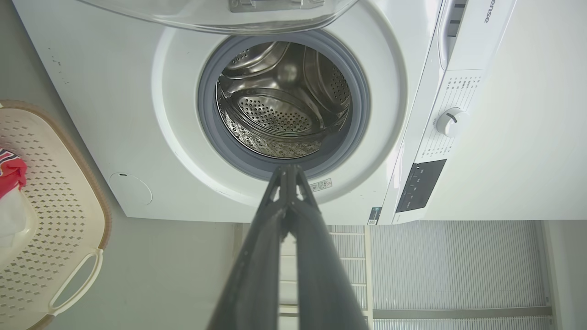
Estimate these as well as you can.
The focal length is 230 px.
**Question:** Could you tell me the width of the control dial?
[A] 12.0 centimetres
[B] 5.9 centimetres
**Answer:** [B] 5.9 centimetres

**Question:** Let me know the depth of the cream perforated laundry basket.
[A] 79.7 centimetres
[B] 155.6 centimetres
[C] 20.9 centimetres
[D] 40.8 centimetres
**Answer:** [D] 40.8 centimetres

**Question:** Find the depth of the big white front-loading washing machine.
[A] 20.8 centimetres
[B] 42.5 centimetres
[C] 10.2 centimetres
**Answer:** [B] 42.5 centimetres

